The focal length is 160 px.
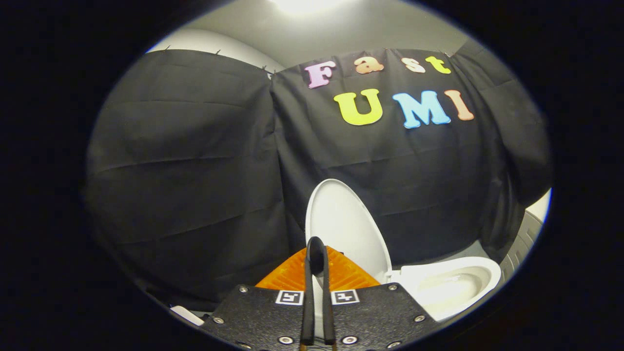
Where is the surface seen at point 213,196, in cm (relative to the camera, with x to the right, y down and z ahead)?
(-50.3, 7.9, 64.5)

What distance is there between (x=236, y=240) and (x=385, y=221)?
2.926 ft

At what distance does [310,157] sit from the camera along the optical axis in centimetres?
102.9

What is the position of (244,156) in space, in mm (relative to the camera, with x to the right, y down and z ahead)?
(-428, -170, 847)

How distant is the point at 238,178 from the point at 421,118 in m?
1.192

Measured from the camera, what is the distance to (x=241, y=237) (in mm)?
730

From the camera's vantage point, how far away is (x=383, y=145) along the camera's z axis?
90.3 cm

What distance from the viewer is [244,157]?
2.773 feet

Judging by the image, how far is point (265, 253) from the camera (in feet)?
2.712

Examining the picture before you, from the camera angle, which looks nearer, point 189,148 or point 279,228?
point 189,148

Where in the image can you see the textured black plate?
[273,319]

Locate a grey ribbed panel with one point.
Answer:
[524,243]

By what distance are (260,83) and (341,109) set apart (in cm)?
72.5

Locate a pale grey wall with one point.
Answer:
(341, 29)

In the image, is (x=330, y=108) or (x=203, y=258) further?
(x=330, y=108)

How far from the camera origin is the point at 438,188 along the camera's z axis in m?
0.826

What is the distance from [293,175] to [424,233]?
1032 millimetres

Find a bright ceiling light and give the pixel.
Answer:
[302, 4]

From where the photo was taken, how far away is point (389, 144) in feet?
2.928

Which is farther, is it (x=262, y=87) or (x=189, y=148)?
(x=262, y=87)

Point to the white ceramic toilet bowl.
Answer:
(453, 285)

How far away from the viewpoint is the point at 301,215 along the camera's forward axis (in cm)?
108.6

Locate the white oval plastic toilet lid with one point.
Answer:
(343, 226)
